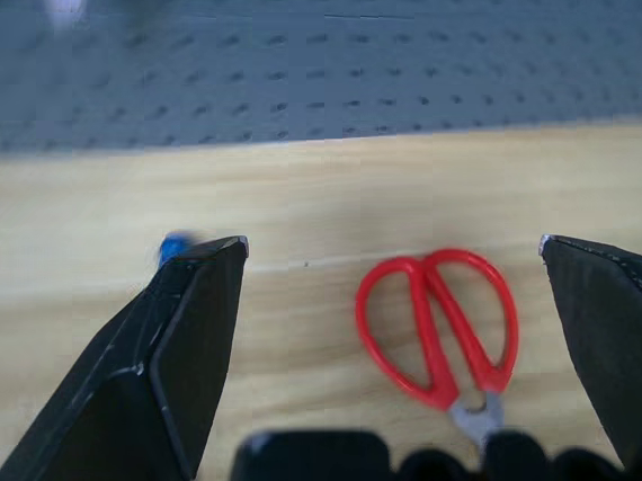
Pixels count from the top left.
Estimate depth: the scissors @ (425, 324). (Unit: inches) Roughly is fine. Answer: Relative to the camera, the scissors @ (425, 324) sits at a depth of 9 inches.
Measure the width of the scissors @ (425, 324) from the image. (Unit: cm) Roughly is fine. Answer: The scissors @ (425, 324) is approximately 9 centimetres in width.
